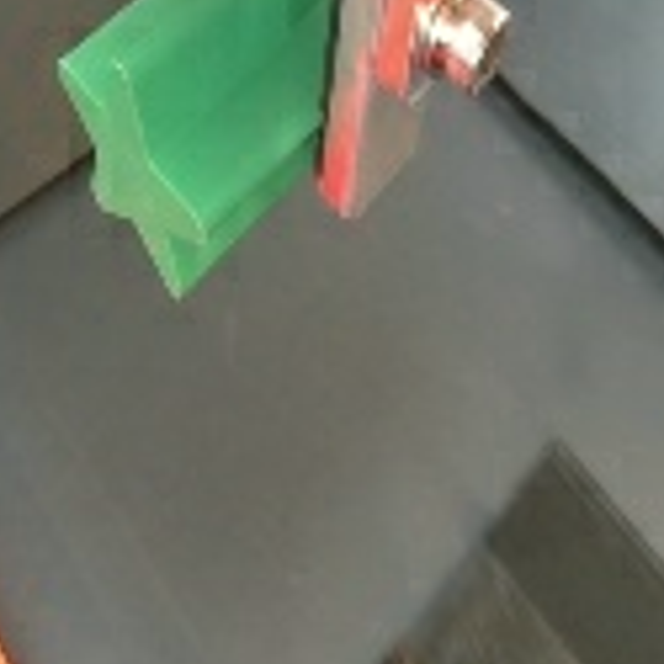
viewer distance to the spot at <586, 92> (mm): 407
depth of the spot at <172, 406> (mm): 333
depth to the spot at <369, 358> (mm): 357
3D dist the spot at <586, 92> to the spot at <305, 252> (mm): 149
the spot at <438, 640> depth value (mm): 310
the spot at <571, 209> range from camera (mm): 408
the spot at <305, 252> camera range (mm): 372
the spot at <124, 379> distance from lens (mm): 333
